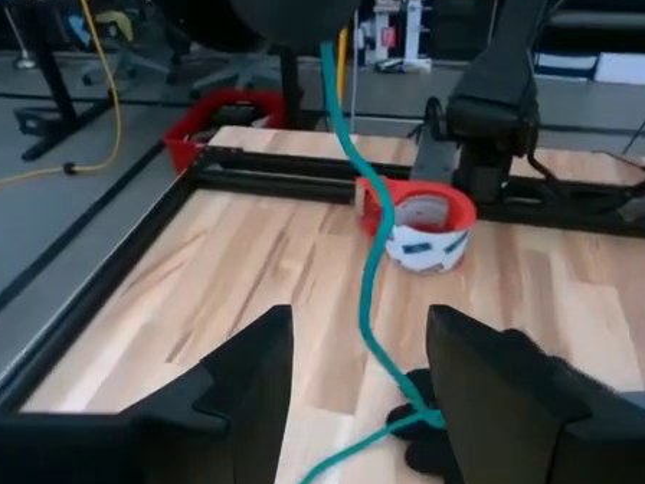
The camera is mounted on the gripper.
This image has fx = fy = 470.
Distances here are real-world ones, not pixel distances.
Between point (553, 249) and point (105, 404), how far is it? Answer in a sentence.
A string stretched from point (105, 404) to point (553, 249) would measure 18.2 inches.

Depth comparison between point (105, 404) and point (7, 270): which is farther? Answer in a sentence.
Comparing point (105, 404) with point (7, 270), the object at greater depth is point (7, 270).

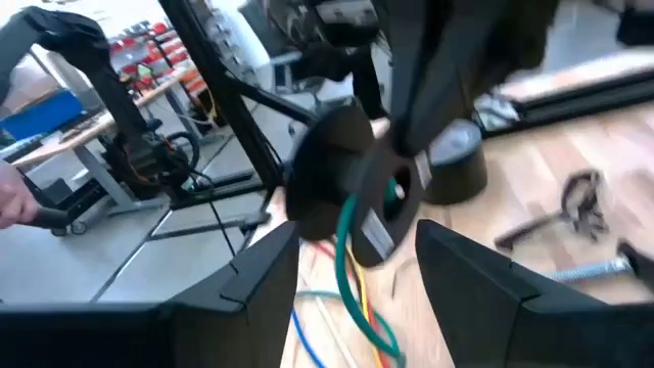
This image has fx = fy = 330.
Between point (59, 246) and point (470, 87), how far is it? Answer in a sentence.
A string stretched from point (470, 87) to point (59, 246) would measure 157.8 inches.

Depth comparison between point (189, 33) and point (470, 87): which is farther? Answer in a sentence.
Comparing point (189, 33) with point (470, 87), the object at greater depth is point (189, 33).

